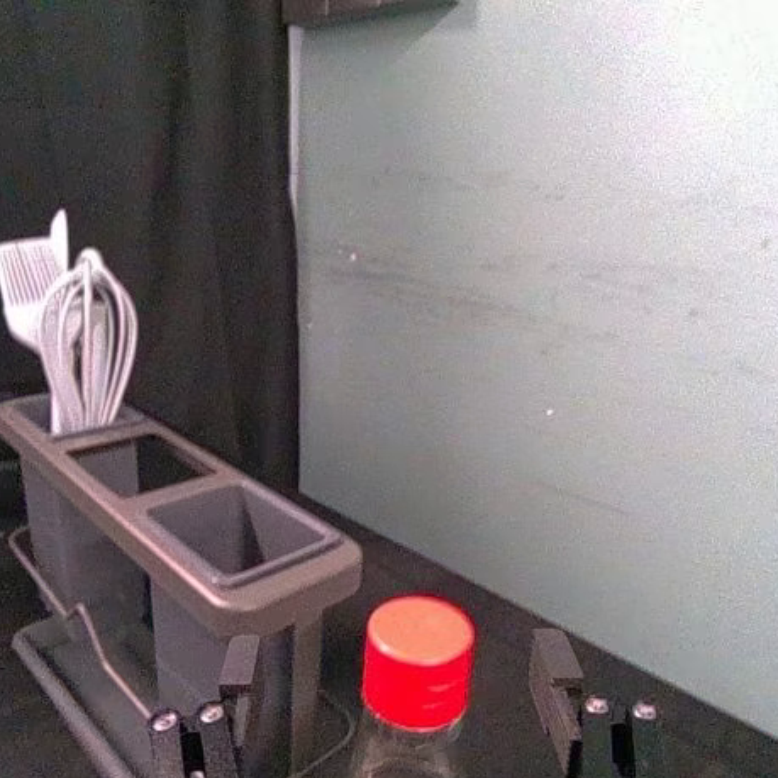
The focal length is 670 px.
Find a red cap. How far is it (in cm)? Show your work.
Pixel: (417, 648)
Opposite edges: (413, 728), (422, 598)
Size in pixels = √((422 - 413)² + (728 - 598)²) = 130 px
Real size ≈ 3.4 cm
Depth = focal length × real size / size in pixels = 670 × 3.4 / 130 = 17.5 cm
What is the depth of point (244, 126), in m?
0.918
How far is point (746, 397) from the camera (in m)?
0.625
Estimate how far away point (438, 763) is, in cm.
18.6
